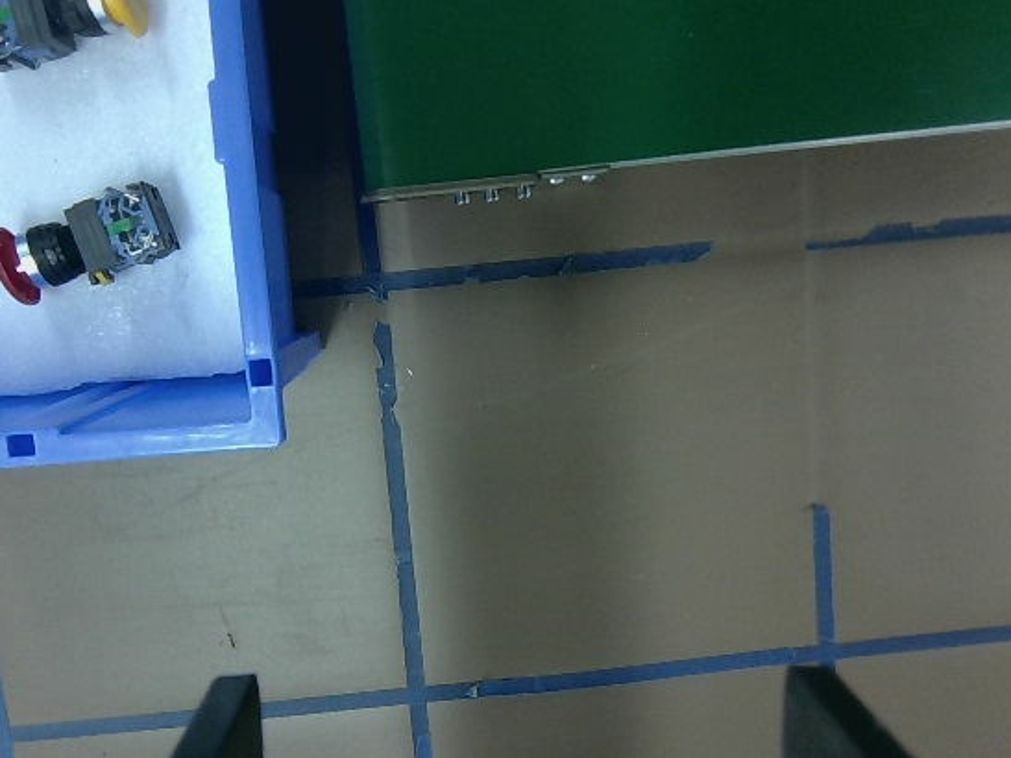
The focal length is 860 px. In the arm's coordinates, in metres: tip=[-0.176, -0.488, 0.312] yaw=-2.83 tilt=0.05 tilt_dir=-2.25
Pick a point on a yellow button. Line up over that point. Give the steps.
Yellow button: at (52, 0)
Going straight down, the gripper lands at: (454, 438)
Offset right in the picture ≈ -0.181 m
Offset up in the picture ≈ 0.217 m
Picture right, in the arm's axes = (cos(yaw), sin(yaw)) = (cos(-2.83), sin(-2.83)) = (-0.952, -0.307)
Picture up, in the arm's axes = (-sin(yaw), cos(yaw)) = (0.307, -0.952)
Move = offset right × picture right + offset up × picture up = -0.181 × (-0.952, -0.307) + 0.217 × (0.307, -0.952) = (0.239, -0.151) m
New position = tip + move = (-0.176, -0.488) + (0.239, -0.151) = (0.063, -0.639) m
Length of the move = √(0.239² + (-0.151)²) = 0.283 m
Already lined up (within 0.02 m)? 0.283 ≥ 0.02, so no
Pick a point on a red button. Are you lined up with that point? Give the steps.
Red button: at (84, 244)
Going straight down, the gripper lands at: (454, 438)
Offset right in the picture ≈ -0.173 m
Offset up in the picture ≈ 0.106 m
Picture right, in the arm's axes = (cos(yaw), sin(yaw)) = (cos(-2.83), sin(-2.83)) = (-0.952, -0.307)
Picture up, in the arm's axes = (-sin(yaw), cos(yaw)) = (0.307, -0.952)
Move = offset right × picture right + offset up × picture up = -0.173 × (-0.952, -0.307) + 0.106 × (0.307, -0.952) = (0.197, -0.048) m
New position = tip + move = (-0.176, -0.488) + (0.197, -0.048) = (0.021, -0.536) m
Length of the move = √(0.197² + (-0.048)²) = 0.203 m
Lined up (within 0.02 m)? 0.203 ≥ 0.02, so no
